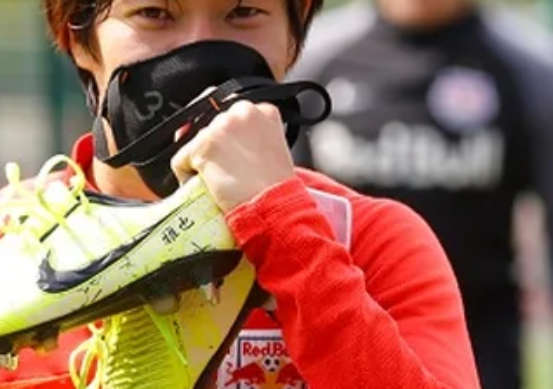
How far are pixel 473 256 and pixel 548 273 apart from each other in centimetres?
99

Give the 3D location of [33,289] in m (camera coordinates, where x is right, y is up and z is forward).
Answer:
(-0.21, -0.08, 3.70)

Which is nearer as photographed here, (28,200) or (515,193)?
(28,200)

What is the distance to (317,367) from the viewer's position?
12.0ft

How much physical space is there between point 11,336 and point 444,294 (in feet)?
1.95

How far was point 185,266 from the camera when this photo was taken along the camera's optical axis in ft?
12.1

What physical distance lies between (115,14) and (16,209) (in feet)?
0.67

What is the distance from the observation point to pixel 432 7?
9.92m

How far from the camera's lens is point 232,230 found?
3.68 metres

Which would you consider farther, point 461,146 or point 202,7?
point 461,146

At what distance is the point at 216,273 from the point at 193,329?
0.30 feet

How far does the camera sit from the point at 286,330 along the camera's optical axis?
3.71 meters

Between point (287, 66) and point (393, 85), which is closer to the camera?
point (287, 66)

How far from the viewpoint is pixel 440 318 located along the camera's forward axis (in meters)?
4.09

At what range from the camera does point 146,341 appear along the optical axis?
151 inches

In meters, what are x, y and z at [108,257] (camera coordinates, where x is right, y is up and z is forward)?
(-0.14, -0.05, 3.70)

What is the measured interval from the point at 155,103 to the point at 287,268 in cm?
32

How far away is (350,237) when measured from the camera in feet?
13.5

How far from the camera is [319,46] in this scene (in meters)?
9.99

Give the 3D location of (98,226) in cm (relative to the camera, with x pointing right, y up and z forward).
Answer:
(-16, -3, 379)

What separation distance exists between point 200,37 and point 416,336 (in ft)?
1.15
